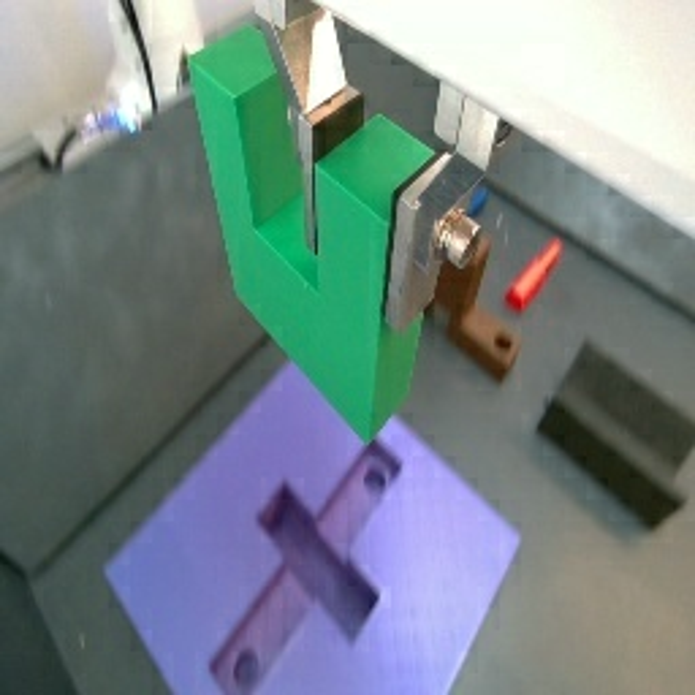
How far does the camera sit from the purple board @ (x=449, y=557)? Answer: 32.7 centimeters
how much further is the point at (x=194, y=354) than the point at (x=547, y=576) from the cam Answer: 7.2 centimeters
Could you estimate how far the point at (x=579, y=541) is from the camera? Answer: 38.6 centimeters
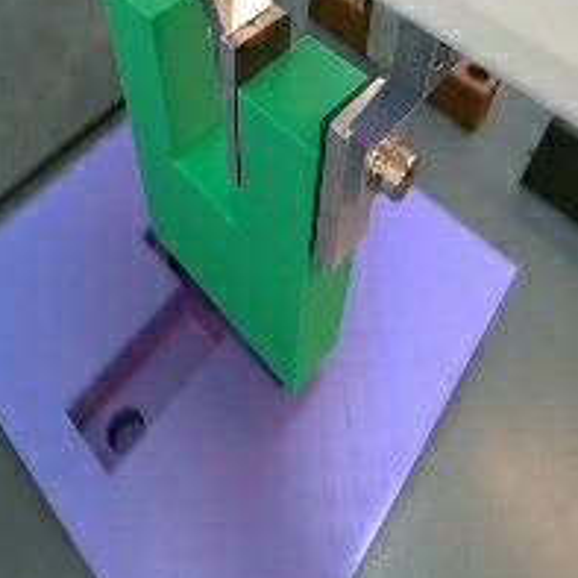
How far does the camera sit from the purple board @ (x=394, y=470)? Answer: 20.9 centimeters
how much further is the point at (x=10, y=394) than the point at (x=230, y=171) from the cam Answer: 5.5 centimeters
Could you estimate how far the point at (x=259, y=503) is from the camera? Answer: 19.9 centimeters
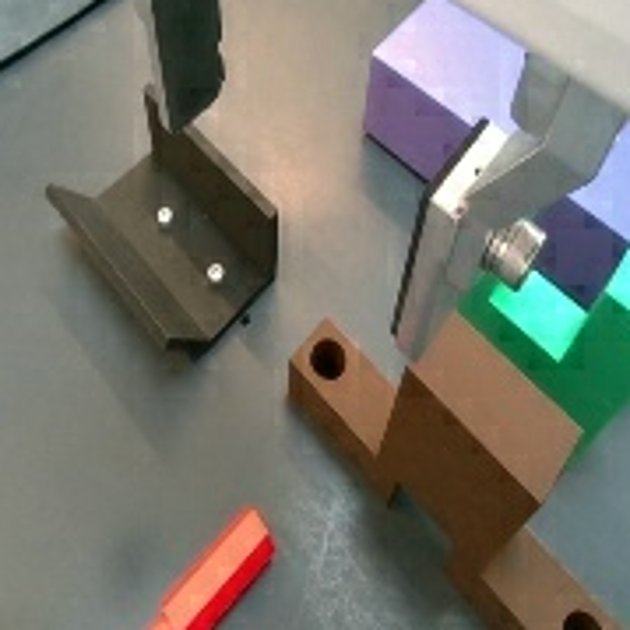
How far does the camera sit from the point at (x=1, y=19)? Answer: 42.0 centimeters
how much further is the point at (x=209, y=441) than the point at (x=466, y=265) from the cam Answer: 18.9 centimeters
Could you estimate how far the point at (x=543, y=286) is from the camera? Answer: 29.8 centimeters
